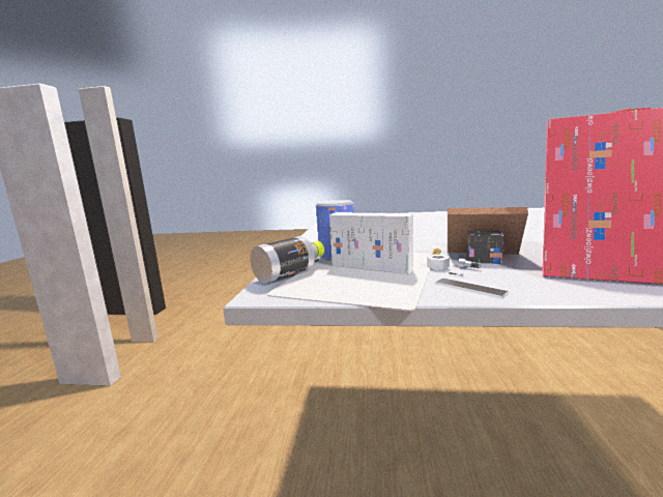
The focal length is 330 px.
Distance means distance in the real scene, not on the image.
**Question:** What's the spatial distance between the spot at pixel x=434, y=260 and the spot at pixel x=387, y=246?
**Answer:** 8.2 cm

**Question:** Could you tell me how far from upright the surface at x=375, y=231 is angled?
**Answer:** 0 deg

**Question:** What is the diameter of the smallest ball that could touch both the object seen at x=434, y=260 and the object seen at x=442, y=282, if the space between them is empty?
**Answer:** 4.5 cm

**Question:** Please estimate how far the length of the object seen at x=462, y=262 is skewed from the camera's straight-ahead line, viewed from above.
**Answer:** 50 deg

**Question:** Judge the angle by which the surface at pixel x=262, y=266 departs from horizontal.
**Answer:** 90 deg

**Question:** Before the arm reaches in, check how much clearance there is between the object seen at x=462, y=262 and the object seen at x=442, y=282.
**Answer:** 6.6 cm

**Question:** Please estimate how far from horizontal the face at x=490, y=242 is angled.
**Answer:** 90 deg

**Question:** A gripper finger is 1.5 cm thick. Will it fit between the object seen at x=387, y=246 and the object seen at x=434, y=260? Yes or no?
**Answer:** Yes

